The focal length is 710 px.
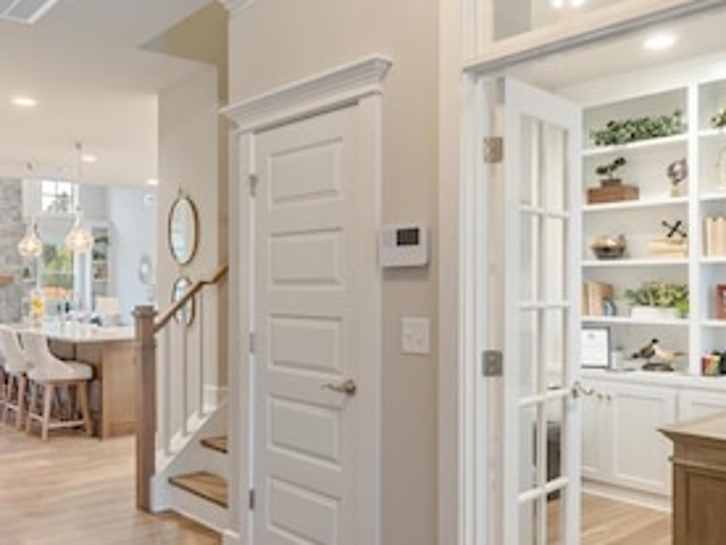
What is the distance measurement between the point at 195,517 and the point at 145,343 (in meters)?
1.07

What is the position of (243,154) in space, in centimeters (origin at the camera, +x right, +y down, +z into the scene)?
(-59, -55, 334)

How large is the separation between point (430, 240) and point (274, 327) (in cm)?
97

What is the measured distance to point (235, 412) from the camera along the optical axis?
336 centimetres

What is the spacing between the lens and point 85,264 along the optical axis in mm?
12266

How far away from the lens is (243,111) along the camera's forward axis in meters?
3.27

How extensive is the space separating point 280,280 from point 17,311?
31.8 ft

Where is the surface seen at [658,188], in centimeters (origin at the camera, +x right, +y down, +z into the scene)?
(193, -55, 507)

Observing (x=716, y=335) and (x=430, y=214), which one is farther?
(x=716, y=335)

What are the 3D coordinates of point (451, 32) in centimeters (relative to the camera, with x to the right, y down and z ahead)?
(27, -79, 246)

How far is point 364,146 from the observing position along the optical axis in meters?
2.75

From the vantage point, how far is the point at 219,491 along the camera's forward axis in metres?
3.92

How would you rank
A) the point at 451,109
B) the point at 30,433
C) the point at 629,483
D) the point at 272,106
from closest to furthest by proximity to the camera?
the point at 451,109 < the point at 272,106 < the point at 629,483 < the point at 30,433

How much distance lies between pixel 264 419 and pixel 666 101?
3.58 m

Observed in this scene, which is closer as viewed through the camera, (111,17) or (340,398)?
(340,398)

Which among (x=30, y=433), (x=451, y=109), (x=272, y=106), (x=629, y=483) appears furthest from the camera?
(x=30, y=433)

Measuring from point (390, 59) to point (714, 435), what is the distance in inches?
75.7

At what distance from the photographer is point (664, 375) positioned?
15.2 ft

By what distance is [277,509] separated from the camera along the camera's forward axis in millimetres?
3152

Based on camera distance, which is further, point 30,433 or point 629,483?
point 30,433

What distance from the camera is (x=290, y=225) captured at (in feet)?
10.2

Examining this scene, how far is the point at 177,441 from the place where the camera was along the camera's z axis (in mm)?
4376

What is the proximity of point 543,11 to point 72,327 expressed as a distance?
680 centimetres
